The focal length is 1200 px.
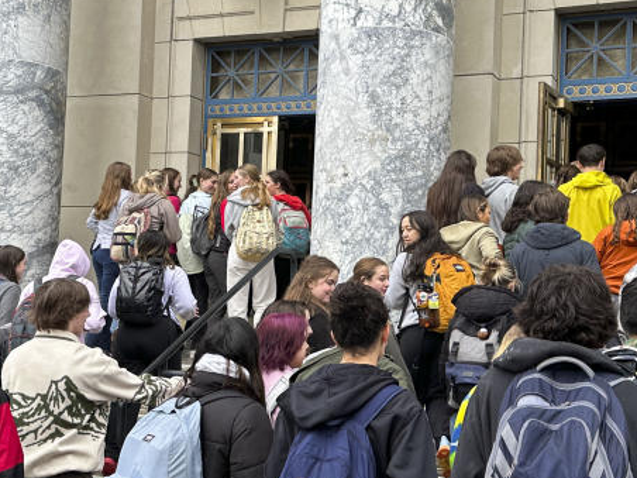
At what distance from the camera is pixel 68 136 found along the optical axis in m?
14.4

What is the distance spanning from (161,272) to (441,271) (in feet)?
7.33

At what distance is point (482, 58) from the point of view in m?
12.2

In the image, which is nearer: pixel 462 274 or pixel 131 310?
pixel 462 274

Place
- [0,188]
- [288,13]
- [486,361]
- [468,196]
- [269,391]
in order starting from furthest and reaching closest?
[288,13]
[0,188]
[468,196]
[486,361]
[269,391]

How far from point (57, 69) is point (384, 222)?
175 inches

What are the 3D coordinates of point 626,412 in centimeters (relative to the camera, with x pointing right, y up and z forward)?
(83, -46, 327)

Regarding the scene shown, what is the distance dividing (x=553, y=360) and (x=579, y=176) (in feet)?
17.4

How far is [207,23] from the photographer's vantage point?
45.9 feet

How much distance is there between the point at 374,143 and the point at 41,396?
435cm

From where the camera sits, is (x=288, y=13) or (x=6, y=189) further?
(x=288, y=13)

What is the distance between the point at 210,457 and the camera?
4.10m

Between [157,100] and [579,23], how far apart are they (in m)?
5.06

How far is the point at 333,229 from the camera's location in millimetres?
9014

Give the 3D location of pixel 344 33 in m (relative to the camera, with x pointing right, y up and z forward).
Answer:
(0.20, 1.56, 9.05)

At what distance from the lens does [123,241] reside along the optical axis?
31.5 ft

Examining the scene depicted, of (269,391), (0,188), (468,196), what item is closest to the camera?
(269,391)

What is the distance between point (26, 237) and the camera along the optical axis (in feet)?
37.1

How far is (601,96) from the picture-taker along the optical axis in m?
12.1

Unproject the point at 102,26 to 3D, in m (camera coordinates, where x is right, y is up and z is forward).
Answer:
(-2.59, 2.54, 14.29)

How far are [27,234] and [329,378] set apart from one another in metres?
8.05

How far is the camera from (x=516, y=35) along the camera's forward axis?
12.3 metres
